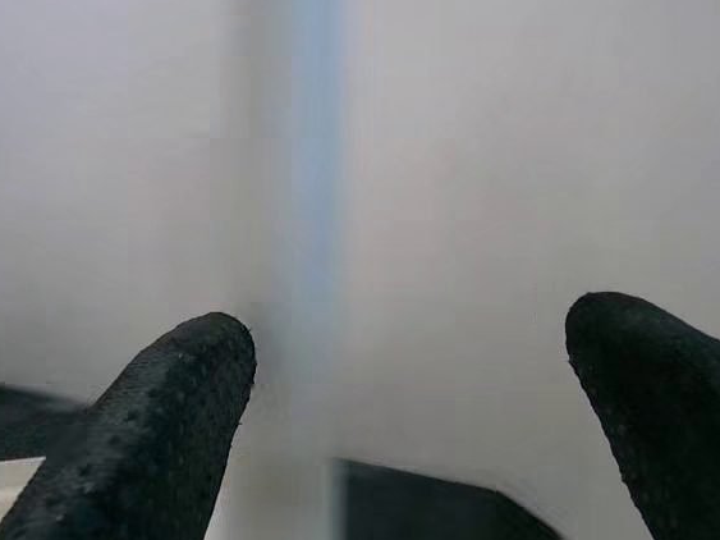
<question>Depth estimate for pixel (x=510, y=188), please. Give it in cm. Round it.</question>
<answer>52</answer>
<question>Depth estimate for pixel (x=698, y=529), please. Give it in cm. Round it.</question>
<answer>6</answer>
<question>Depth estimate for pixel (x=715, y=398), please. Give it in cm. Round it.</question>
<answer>6</answer>
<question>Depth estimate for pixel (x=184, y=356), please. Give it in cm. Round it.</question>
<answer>8</answer>
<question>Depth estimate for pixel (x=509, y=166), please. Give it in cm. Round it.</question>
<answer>52</answer>
